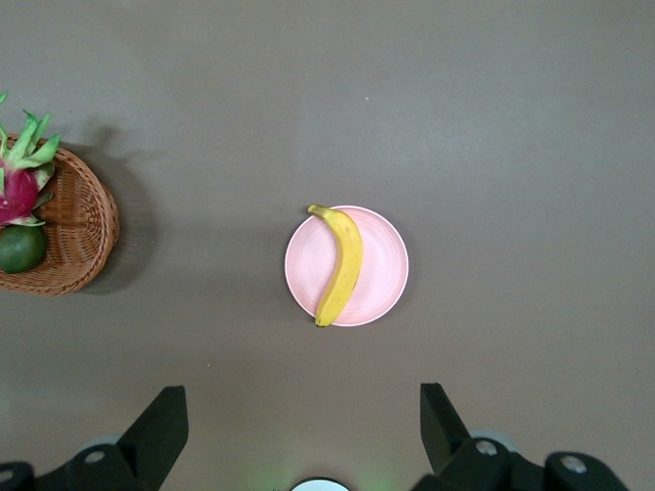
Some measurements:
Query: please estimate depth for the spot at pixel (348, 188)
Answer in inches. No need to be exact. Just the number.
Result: 25
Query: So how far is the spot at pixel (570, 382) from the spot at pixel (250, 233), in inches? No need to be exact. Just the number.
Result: 23
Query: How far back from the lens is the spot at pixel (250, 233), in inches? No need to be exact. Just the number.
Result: 26
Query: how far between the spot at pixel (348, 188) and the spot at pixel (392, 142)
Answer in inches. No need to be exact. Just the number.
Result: 4
